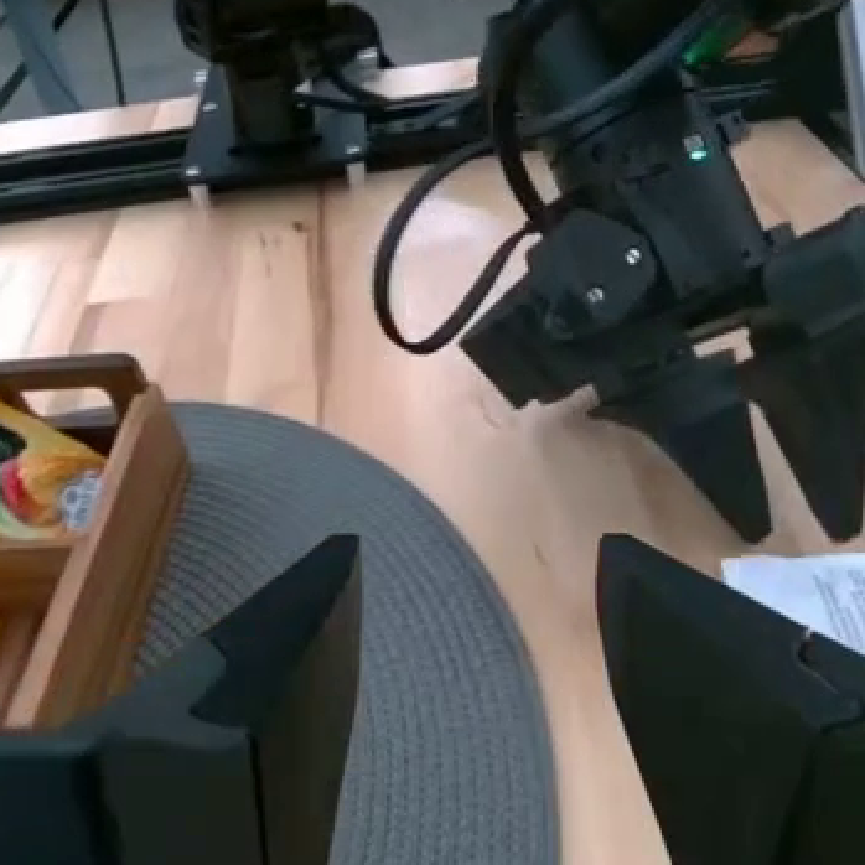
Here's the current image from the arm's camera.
[INFO] the wooden tray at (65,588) offset from gripper (L/R) (mm; count right as positive): -120
[INFO] gripper advance needed to reach the wooden tray (mm): 125
[INFO] the wooden tray offset above or below gripper aim (wrist camera) (mm; positive means down): 77
